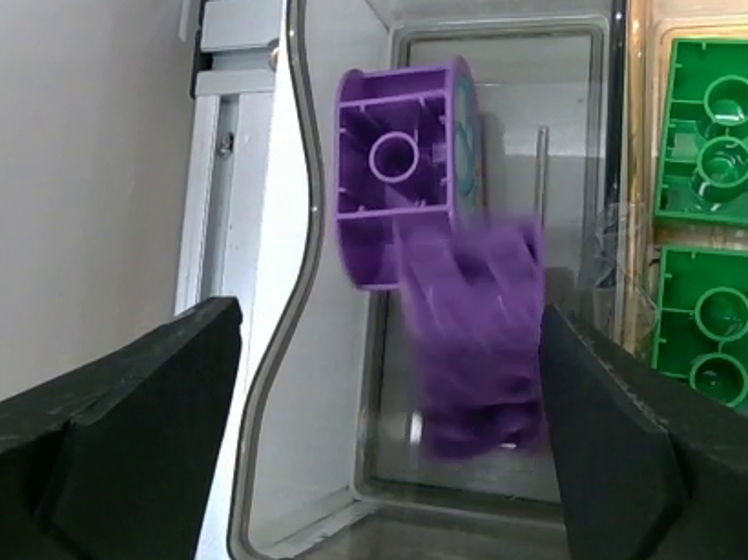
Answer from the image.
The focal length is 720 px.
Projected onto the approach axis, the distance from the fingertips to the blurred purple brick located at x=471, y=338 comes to 0.3 inches.
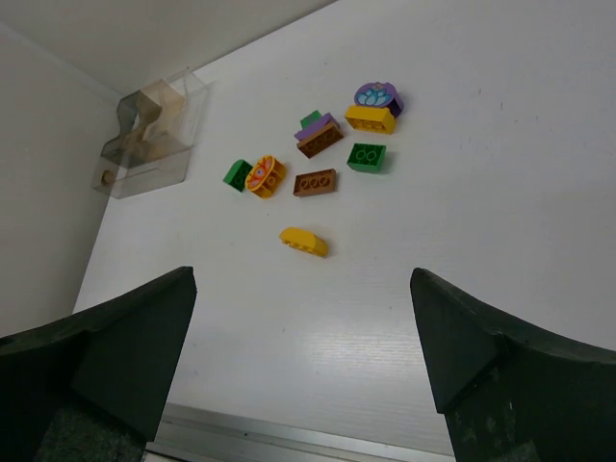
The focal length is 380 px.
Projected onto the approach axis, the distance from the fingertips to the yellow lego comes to 8.6 inches.
